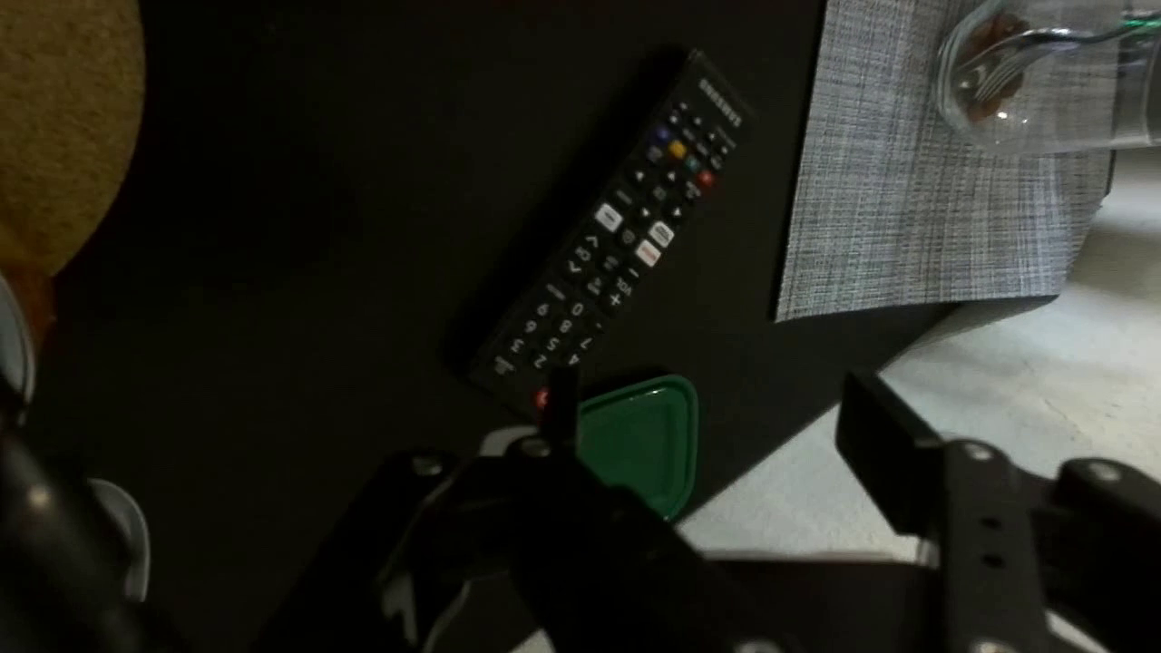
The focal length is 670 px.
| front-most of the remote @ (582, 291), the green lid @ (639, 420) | remote |
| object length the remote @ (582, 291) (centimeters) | 16.9 |
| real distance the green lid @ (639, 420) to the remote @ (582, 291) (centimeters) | 8.1 |
